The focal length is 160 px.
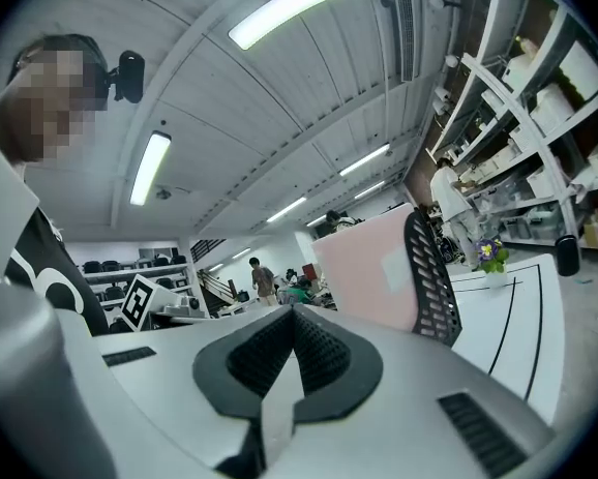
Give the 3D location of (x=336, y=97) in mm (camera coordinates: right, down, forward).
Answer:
(573, -2043, 1725)

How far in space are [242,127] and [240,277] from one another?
4765 millimetres

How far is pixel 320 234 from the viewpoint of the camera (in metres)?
5.511

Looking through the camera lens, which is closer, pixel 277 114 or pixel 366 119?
pixel 277 114

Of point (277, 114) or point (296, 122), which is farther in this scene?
point (296, 122)

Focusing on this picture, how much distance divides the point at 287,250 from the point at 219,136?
4044 millimetres

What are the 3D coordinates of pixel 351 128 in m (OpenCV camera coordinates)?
(1.018, -2.088, 2.483)

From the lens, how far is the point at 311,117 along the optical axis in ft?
6.472

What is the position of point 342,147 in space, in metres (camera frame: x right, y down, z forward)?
(0.973, -1.983, 2.995)

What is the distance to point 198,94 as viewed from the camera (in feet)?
3.397

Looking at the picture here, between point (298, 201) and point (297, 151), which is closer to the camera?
point (297, 151)

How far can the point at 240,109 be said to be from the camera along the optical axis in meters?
1.441

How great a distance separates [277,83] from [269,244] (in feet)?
15.306

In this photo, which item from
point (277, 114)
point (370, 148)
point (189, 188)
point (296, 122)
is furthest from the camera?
point (370, 148)

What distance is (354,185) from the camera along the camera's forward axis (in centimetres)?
512.0

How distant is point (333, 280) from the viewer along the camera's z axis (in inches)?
9.08

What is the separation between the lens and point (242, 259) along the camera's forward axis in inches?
208.64

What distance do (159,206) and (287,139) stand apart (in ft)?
8.768

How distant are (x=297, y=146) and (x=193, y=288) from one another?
3377 mm

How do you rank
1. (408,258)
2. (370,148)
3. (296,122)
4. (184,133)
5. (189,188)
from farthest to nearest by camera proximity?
(370,148) > (189,188) > (296,122) > (184,133) > (408,258)

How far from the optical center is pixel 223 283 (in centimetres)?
542.4

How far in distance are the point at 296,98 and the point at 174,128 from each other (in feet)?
5.164

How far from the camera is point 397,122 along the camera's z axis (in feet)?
8.738
